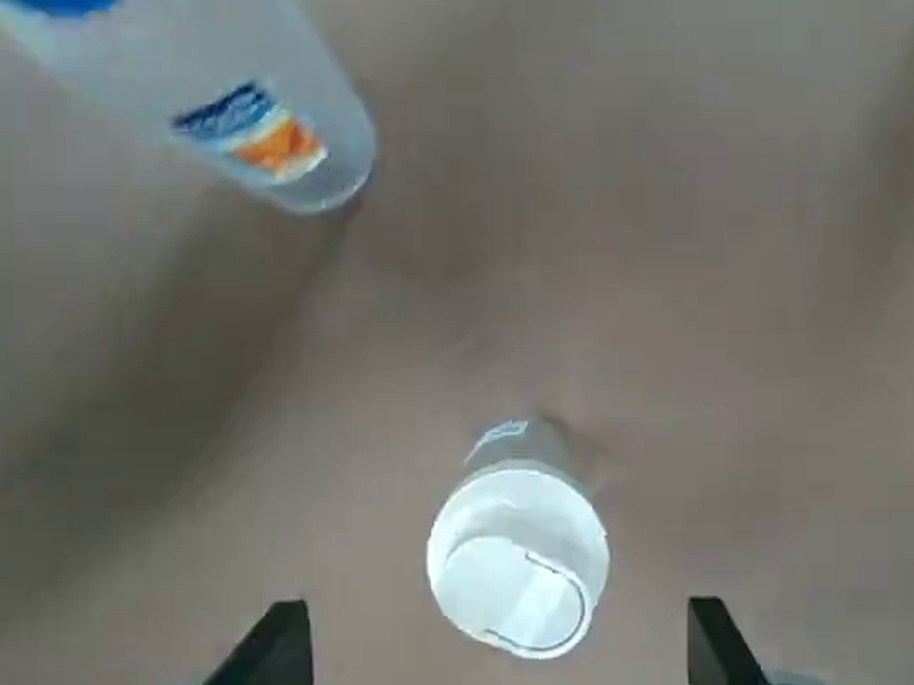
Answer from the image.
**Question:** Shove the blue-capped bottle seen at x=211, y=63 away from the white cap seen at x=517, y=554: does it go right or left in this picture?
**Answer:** left

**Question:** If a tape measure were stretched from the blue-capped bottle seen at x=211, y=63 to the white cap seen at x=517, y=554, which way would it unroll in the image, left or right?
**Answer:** right

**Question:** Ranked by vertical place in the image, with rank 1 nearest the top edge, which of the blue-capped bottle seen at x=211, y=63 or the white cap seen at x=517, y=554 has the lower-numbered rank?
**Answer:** the blue-capped bottle

